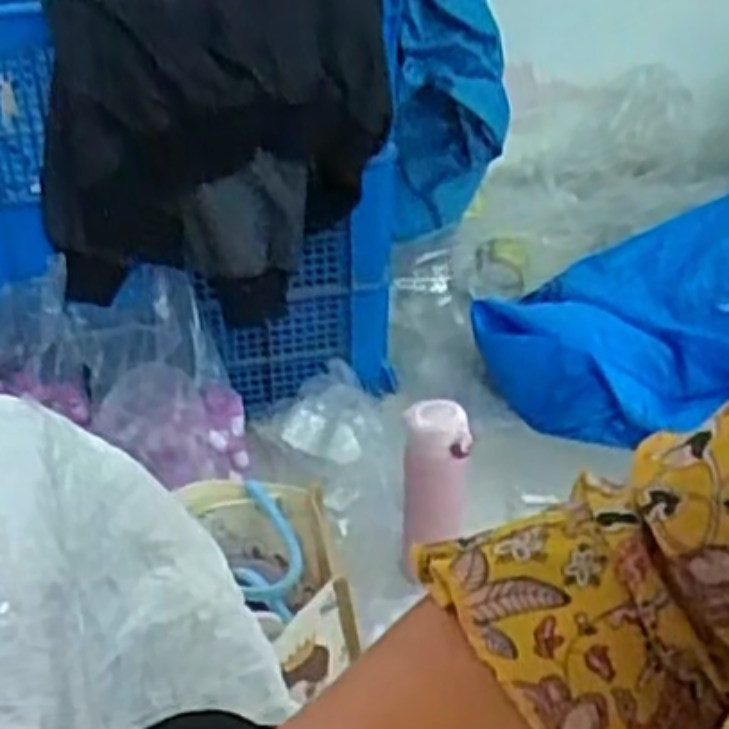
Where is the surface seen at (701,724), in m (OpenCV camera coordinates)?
(0.095, 0.102, 0.323)

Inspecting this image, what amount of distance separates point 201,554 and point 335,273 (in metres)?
0.688

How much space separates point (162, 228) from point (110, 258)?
0.210 ft

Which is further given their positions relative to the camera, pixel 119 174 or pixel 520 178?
pixel 520 178

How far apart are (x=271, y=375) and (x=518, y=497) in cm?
32.6

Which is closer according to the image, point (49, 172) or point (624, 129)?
point (49, 172)

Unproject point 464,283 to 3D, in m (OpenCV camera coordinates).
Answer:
(0.138, -0.111, 1.589)

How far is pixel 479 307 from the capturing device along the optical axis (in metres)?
1.427

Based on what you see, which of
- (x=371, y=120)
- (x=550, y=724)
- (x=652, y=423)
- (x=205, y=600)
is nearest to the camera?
(x=550, y=724)

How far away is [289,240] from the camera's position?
1.265 meters

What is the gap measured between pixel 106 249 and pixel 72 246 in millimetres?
35

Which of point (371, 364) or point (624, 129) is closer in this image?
point (371, 364)

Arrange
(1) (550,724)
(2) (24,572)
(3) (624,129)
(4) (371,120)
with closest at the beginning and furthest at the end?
(1) (550,724)
(2) (24,572)
(4) (371,120)
(3) (624,129)

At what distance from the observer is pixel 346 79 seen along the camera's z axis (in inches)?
46.01

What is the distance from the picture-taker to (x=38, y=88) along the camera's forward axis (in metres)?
1.109

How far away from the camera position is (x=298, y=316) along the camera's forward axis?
134.3cm

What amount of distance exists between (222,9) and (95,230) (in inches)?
10.28

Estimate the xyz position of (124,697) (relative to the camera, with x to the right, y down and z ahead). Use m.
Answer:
(-0.145, 0.202, 0.663)

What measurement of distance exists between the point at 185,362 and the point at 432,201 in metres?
0.538

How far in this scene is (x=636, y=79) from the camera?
1869 millimetres

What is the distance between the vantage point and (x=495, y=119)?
1564mm

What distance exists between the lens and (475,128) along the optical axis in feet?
5.082

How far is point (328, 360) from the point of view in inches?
55.31
